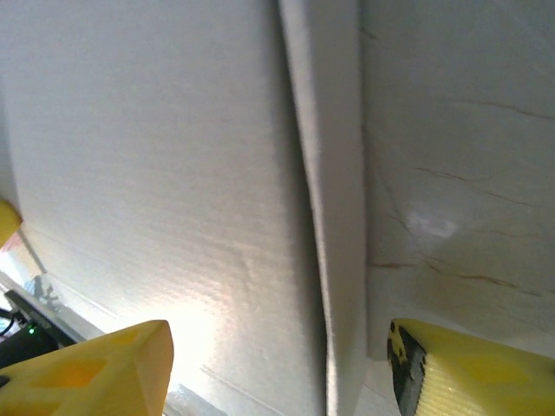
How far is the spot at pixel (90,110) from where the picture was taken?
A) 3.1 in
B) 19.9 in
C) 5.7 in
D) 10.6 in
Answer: C
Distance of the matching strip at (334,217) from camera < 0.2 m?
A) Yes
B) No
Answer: A
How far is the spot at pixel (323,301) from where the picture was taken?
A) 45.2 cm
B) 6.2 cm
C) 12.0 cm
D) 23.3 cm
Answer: C
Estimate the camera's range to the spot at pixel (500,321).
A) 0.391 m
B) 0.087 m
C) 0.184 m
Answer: B
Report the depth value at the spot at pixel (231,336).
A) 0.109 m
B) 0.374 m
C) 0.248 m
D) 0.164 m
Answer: D
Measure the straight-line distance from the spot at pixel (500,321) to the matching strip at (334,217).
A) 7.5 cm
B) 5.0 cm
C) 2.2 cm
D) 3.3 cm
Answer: B
